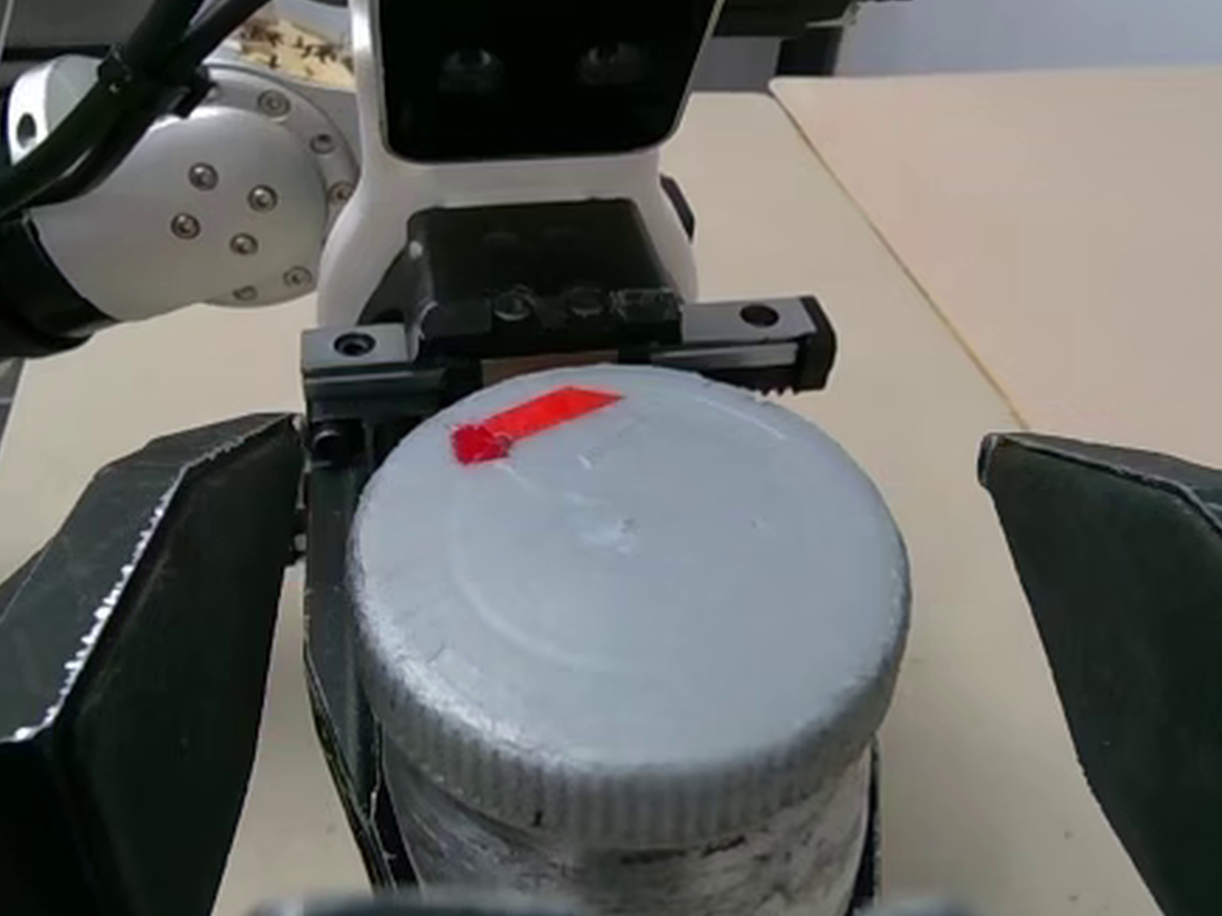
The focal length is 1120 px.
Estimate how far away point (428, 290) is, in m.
0.146
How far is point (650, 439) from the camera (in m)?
0.100
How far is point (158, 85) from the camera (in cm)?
15.5
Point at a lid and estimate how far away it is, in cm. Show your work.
Position in the image: (630, 602)
Edges: (355, 605), (908, 605)
Size in the image = 908 - 355 = 553 px
Actual size ≈ 4.3 cm
Depth = focal length · actual size / size in the image = 1120 · 4.3 / 553 = 8.7 cm
